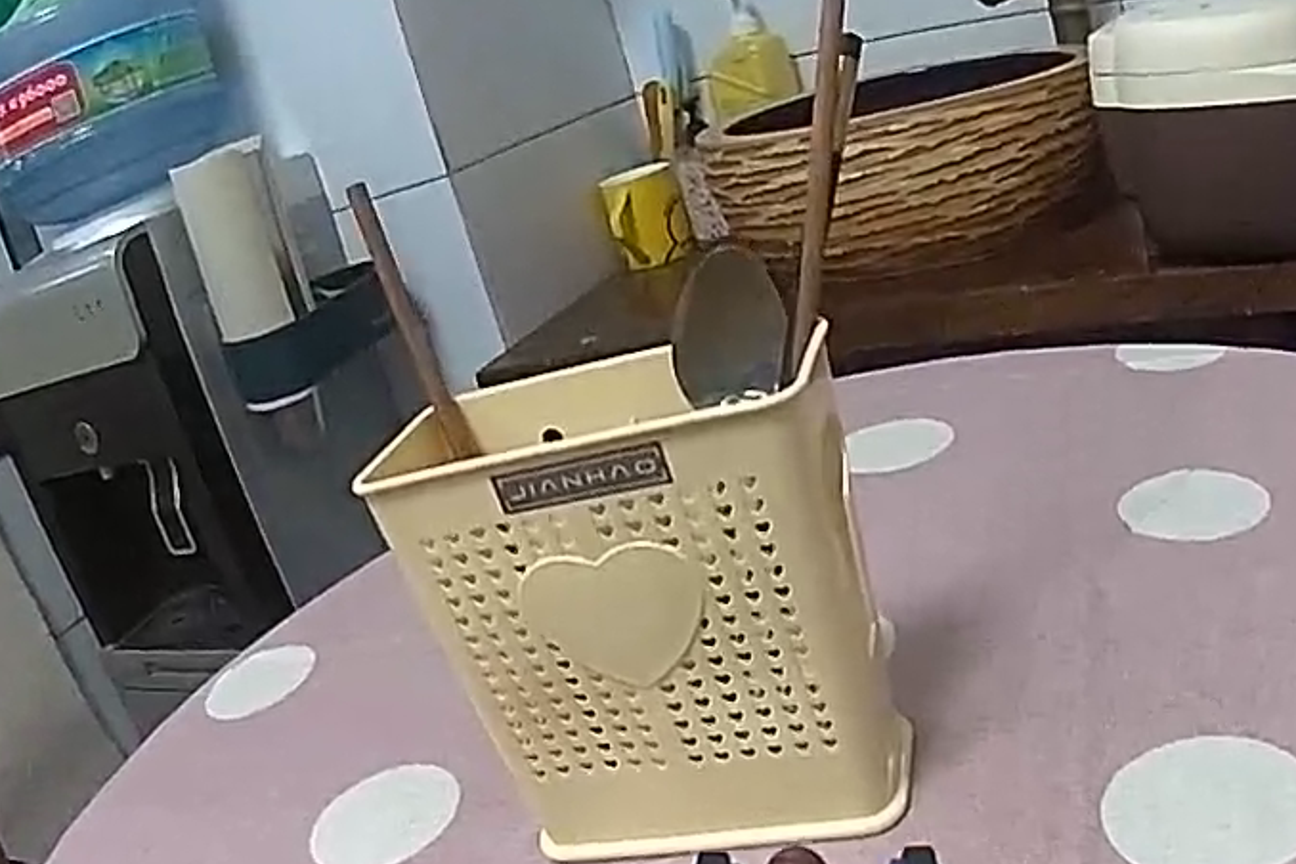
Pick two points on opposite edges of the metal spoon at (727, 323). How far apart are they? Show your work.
Physical span ≈ 3.7 cm
Edge pixels: (671, 334), (785, 313)
Span in pixels = sqrt((785 - 671)^2 + (334 - 313)^2) = 116 px
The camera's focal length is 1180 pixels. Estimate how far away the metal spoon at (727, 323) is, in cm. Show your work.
Depth = focal length * physical span / span in pixels = 1180 * 3.7 / 116 = 37.6 cm
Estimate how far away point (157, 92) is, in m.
0.91
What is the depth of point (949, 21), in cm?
120.3
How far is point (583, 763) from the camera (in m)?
0.39
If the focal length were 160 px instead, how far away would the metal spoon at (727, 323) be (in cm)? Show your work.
Depth = focal length * physical span / span in pixels = 160 * 3.7 / 116 = 5.1 cm
